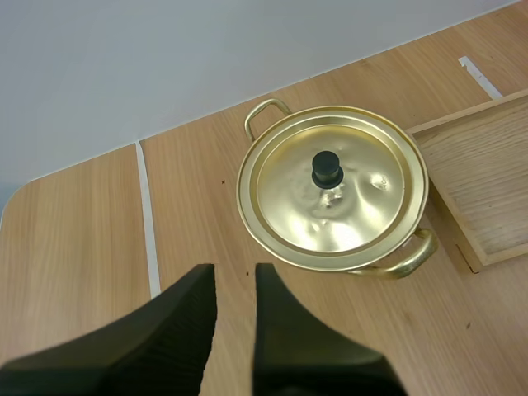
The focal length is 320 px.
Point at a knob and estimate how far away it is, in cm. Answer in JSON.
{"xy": [327, 169], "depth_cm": 26.6}
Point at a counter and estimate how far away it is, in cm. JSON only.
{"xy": [83, 248], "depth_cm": 39.9}
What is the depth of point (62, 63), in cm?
33.7
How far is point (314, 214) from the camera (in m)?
0.28
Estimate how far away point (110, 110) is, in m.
0.41
